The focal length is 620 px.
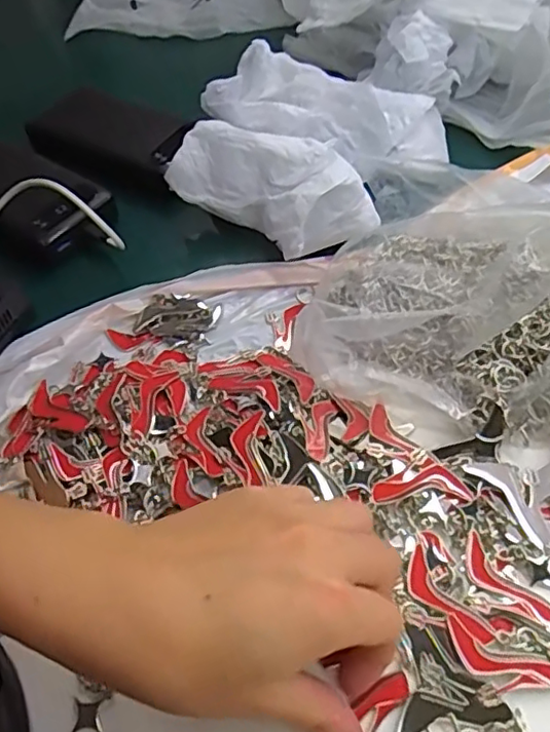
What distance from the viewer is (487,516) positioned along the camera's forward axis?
29.9cm

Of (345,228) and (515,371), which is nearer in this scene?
(515,371)

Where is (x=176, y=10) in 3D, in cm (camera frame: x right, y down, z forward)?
(-10.4, -37.7, 64.1)

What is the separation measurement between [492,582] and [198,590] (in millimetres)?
142

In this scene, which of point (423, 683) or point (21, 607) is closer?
point (21, 607)

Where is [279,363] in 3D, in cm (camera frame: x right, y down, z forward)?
(0.2, -0.1, 36.5)

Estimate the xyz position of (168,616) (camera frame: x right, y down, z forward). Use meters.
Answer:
(-0.036, 0.083, 0.209)

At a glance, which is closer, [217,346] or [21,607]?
[21,607]

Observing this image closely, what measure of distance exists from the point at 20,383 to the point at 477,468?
25.1cm

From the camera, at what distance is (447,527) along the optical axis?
29.9 centimetres

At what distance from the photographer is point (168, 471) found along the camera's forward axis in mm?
326

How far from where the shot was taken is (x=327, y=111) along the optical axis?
17.45 inches

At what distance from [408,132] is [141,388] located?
260 mm

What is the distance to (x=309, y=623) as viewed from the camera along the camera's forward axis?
215 mm

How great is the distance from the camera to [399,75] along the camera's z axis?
1.496 ft

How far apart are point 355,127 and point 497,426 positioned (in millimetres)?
239

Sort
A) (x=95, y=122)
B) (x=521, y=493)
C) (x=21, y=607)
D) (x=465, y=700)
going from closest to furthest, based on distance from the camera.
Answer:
(x=21, y=607), (x=465, y=700), (x=521, y=493), (x=95, y=122)

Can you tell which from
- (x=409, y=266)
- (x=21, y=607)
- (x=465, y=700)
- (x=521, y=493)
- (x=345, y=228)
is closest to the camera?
(x=21, y=607)

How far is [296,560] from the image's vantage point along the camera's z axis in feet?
0.74

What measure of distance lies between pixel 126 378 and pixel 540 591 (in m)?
0.23

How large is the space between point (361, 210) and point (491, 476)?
0.19 metres

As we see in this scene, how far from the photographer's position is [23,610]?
21.1cm

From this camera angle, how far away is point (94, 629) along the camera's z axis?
21.0 cm
